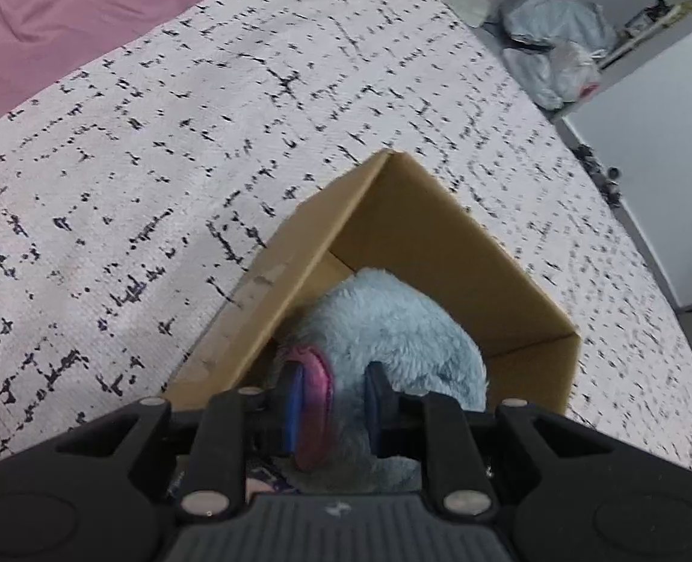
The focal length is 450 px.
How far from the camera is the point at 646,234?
136.2cm

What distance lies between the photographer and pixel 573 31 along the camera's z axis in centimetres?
120.3

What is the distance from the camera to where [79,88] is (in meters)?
0.24

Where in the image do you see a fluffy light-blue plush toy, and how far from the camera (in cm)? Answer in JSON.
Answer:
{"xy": [392, 328], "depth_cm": 15.9}

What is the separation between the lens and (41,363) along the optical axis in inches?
6.96

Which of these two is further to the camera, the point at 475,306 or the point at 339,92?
the point at 339,92

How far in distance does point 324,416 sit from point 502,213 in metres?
0.30

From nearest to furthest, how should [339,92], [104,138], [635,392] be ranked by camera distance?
[104,138] < [339,92] < [635,392]

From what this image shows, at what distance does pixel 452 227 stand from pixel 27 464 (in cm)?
20.2

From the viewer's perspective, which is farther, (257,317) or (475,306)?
(475,306)

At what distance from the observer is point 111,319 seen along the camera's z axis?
198 mm

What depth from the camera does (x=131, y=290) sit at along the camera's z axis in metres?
0.21

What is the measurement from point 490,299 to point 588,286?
0.25 metres

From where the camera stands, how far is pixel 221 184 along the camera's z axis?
0.824 feet

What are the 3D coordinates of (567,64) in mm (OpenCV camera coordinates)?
(720, -693, 1198)

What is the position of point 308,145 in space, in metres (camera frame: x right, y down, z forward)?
(-0.025, -0.092, 0.297)

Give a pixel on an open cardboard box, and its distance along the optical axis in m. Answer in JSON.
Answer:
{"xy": [422, 225], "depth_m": 0.226}

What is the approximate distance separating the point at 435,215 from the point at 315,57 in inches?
7.56

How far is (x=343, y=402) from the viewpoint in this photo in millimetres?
141
